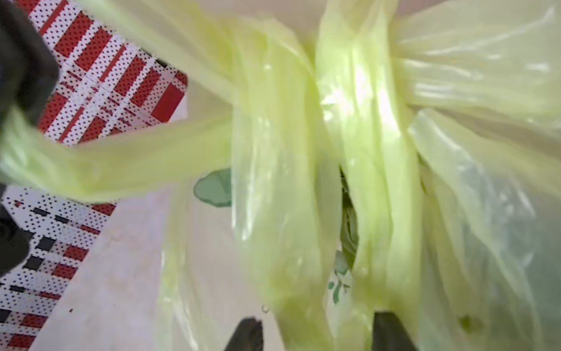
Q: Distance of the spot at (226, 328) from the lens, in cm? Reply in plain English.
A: The z-distance from the camera to the spot at (226, 328) is 42.5 centimetres.
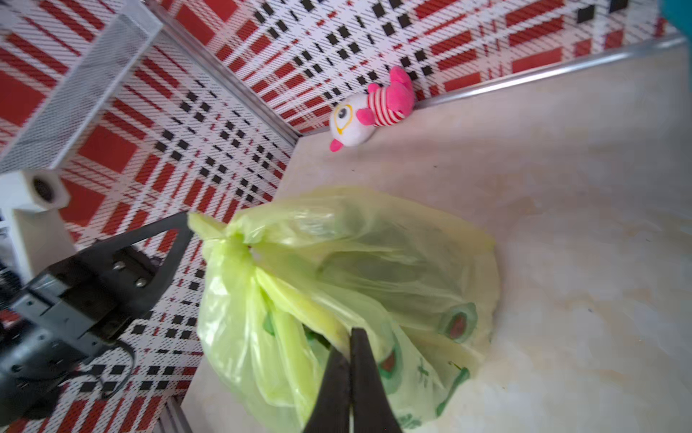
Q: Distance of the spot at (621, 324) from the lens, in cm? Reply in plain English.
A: The z-distance from the camera to the spot at (621, 324) is 22.2 centimetres.
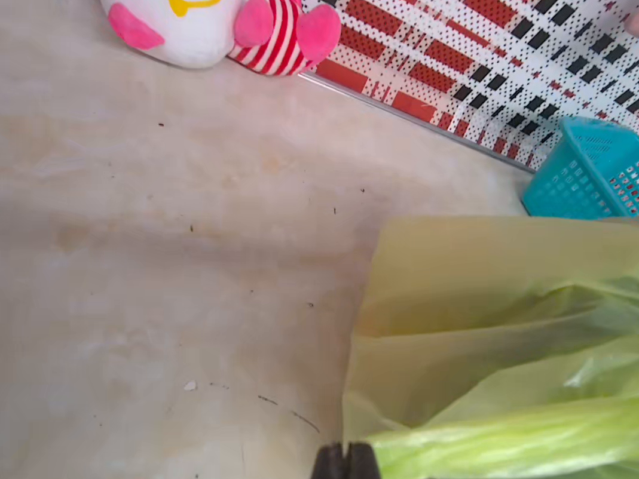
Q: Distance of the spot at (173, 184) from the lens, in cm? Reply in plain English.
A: The z-distance from the camera to the spot at (173, 184) is 30.2 centimetres.
